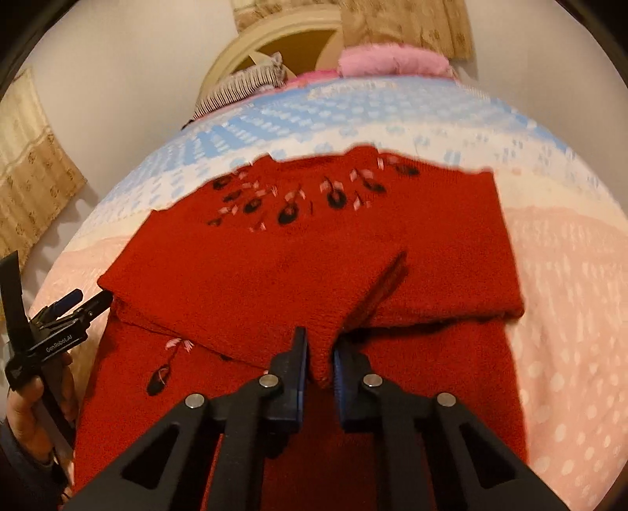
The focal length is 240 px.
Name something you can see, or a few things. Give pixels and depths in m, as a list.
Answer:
- sweater (275, 267): 0.155 m

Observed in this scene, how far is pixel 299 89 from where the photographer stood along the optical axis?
81.5cm

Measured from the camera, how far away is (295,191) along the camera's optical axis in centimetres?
25.4

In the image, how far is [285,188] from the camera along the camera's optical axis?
0.264 metres

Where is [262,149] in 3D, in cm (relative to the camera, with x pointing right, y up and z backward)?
(-9.2, 20.6, -36.9)

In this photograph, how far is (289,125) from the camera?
45.5 centimetres

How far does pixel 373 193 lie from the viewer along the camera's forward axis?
8.78 inches

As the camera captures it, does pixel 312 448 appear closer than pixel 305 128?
Yes

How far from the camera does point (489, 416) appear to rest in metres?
0.078

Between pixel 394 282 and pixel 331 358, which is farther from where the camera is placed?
pixel 394 282

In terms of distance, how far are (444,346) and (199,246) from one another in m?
0.201

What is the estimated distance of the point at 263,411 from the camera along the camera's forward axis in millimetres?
65

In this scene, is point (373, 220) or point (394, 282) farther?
point (373, 220)

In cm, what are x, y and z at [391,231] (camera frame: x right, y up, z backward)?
(5.8, 3.0, -17.9)

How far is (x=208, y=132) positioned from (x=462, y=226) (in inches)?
33.32

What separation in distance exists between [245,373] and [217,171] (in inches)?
13.92

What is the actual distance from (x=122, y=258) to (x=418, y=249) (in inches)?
12.77

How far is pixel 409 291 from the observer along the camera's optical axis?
0.127 m
